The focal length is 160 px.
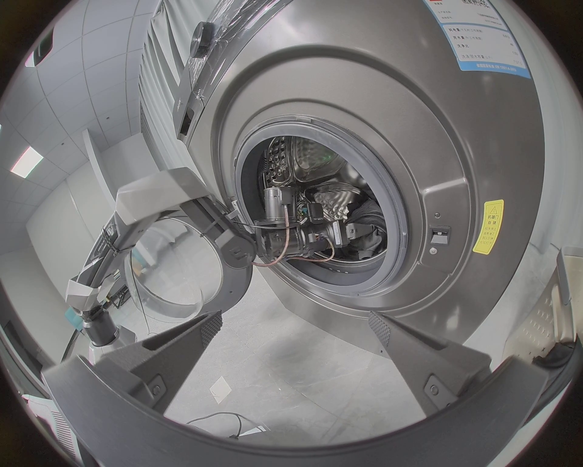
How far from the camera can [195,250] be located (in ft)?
1.150

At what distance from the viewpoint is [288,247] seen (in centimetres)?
25.5

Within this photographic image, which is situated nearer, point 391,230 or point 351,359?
point 391,230

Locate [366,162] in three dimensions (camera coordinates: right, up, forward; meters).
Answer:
(0.069, 0.066, 0.130)

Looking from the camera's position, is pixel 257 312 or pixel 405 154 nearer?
pixel 405 154

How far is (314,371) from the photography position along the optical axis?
41.1 centimetres

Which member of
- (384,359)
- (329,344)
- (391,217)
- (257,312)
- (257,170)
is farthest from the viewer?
(257,312)

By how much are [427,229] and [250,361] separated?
0.708 metres

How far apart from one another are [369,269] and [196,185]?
1.092 ft

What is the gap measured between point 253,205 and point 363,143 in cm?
27.6

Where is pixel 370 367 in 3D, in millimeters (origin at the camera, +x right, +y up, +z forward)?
(238, -406, 354)

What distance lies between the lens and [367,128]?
0.115m

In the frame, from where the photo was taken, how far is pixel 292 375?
421mm

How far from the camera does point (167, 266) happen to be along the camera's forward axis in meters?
0.357

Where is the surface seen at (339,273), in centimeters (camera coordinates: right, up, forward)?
(10.5, -8.9, 33.6)

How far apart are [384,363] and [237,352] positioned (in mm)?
568

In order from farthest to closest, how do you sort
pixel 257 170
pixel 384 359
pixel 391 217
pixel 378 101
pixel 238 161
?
pixel 384 359
pixel 257 170
pixel 238 161
pixel 391 217
pixel 378 101

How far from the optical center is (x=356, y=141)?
125 mm

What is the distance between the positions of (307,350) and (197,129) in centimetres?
71.9

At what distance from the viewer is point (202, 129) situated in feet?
0.817

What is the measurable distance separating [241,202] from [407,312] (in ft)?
1.239

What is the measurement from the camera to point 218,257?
1.230 feet

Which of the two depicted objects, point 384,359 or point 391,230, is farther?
point 384,359
